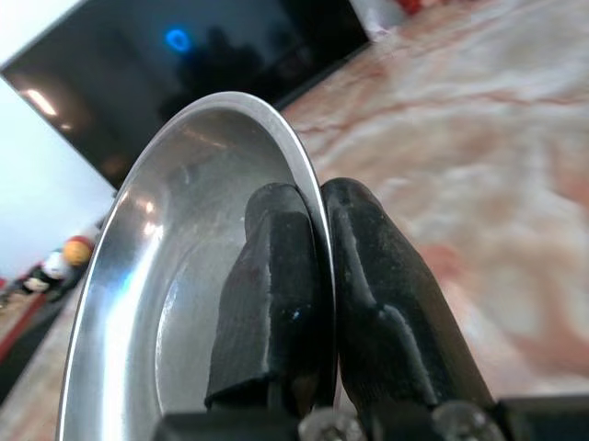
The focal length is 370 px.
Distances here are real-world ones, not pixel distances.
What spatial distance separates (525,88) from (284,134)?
30.3cm

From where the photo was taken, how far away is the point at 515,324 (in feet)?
0.560

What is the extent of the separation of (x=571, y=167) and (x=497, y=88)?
15.2cm

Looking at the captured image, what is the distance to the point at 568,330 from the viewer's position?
156 millimetres

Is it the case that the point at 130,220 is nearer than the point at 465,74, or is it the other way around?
the point at 130,220

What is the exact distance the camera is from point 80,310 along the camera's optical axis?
21.3 cm

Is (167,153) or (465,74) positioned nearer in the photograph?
(167,153)

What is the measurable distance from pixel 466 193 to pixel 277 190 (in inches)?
8.30

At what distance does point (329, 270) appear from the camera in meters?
0.071

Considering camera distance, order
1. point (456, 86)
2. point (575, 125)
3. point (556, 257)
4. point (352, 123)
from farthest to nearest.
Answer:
point (352, 123), point (456, 86), point (575, 125), point (556, 257)

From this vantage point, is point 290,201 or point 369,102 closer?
point 290,201

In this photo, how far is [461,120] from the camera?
334 mm

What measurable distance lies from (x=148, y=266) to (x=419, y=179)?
0.217 metres

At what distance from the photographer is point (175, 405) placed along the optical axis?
0.552 feet

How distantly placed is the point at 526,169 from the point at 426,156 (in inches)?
3.68

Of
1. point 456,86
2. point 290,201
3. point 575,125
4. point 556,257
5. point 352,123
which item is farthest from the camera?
point 352,123

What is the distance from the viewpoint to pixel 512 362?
159 millimetres

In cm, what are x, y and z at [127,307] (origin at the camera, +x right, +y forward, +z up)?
(-9.5, 21.1, -5.2)

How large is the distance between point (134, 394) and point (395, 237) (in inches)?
7.07

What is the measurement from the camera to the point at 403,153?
351 millimetres

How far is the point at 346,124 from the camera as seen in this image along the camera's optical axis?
0.512 meters

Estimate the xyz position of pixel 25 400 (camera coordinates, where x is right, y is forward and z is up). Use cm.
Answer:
(-34.2, 47.1, -23.4)

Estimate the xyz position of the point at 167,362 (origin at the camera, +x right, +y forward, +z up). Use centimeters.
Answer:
(-6.3, 18.4, -7.3)
